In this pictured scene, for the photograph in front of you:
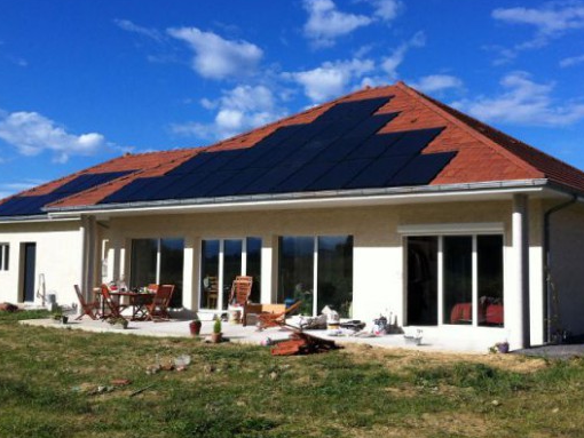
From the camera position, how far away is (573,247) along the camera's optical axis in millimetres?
13060

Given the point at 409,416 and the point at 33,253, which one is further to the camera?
the point at 33,253

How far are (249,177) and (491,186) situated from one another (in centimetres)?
616

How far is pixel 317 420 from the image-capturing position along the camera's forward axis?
6.43 m

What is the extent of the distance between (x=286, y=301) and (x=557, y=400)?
860 cm

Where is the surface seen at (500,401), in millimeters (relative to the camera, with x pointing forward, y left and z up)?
(7084, -2395, -2099)

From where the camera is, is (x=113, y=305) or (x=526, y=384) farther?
(x=113, y=305)

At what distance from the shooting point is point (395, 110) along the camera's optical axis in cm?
1645

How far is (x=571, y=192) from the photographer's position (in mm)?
11172

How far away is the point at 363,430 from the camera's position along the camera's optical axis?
19.8 feet

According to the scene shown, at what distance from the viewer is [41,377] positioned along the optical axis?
344 inches

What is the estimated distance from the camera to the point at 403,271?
13206 millimetres

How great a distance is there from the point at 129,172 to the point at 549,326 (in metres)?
15.4

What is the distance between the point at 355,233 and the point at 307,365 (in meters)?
5.01

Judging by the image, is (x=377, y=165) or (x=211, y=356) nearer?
(x=211, y=356)

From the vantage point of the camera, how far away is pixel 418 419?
6424mm

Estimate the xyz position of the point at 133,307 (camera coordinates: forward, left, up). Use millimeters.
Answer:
(16666, 4179, -2327)

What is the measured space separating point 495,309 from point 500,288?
43cm

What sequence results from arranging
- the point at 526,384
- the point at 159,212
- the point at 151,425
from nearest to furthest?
the point at 151,425, the point at 526,384, the point at 159,212

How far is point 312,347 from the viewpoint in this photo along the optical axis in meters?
10.6

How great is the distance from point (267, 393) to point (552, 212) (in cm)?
696

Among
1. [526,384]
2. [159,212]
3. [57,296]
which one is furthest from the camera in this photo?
[57,296]

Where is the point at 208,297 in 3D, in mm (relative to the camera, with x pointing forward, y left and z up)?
(16464, 2168, -2067)
